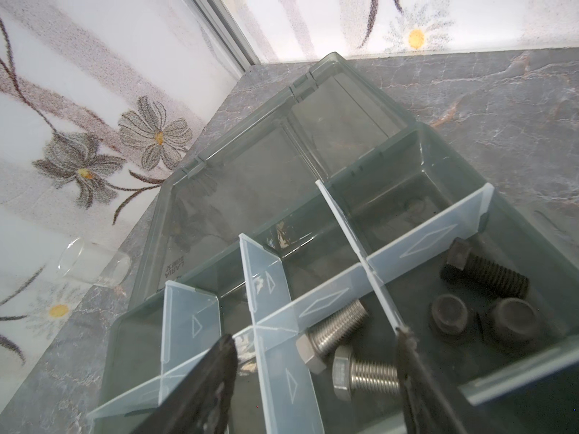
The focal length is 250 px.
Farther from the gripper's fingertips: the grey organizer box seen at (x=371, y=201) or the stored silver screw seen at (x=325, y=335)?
The grey organizer box
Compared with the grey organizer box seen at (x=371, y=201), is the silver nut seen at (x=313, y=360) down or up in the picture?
Down
